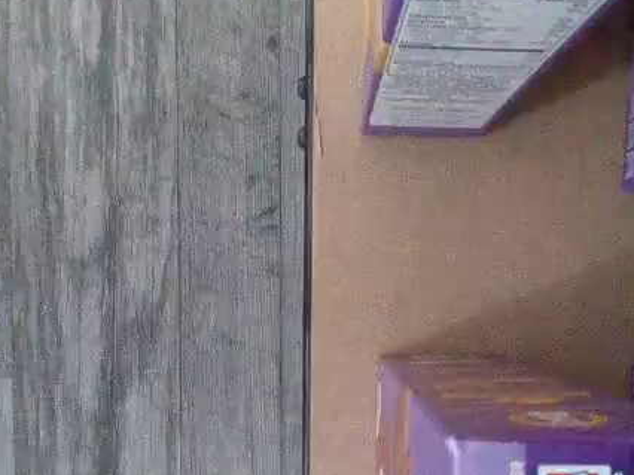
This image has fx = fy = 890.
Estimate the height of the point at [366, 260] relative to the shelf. It's 0.0 cm up.
